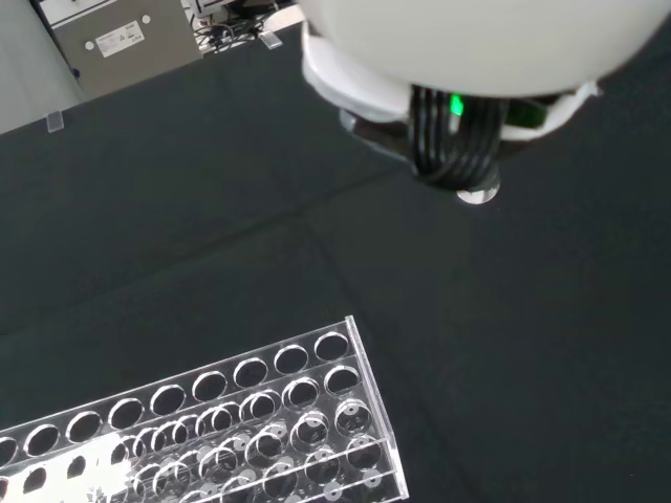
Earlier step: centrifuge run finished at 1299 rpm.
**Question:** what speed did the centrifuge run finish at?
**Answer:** It finished at 1299 rpm.

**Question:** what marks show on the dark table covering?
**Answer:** faint crease lines

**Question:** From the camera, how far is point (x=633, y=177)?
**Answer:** 21 inches.

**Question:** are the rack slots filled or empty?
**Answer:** they look empty

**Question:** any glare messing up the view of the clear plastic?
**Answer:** Yes, there's a bright blown-out reflection at the lower left.

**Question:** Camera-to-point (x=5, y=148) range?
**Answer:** 28 inches.

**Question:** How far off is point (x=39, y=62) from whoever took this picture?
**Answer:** 55 inches.

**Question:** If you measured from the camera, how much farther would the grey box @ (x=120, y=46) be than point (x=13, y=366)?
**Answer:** 56 inches.

